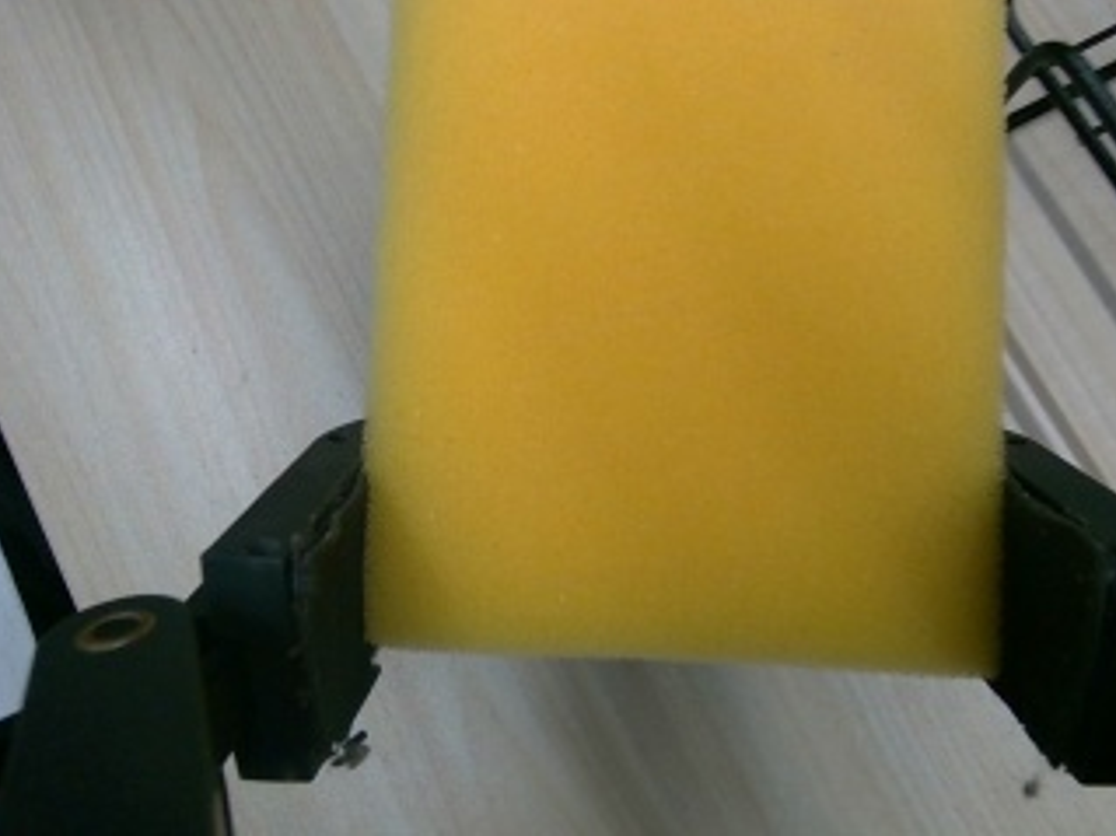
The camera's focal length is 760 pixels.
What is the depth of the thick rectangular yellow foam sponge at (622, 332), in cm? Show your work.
Real size ≈ 6.4 cm
Endpoints: (376, 331), (999, 335)
Size in the image = sqrt((999 - 376)^2 + (335 - 331)^2) = 623 px
Depth = focal length * real size / size in the image = 760 * 6.4 / 623 = 7.8 cm
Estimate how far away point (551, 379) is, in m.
0.08
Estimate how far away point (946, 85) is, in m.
0.08
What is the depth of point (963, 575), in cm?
7.6
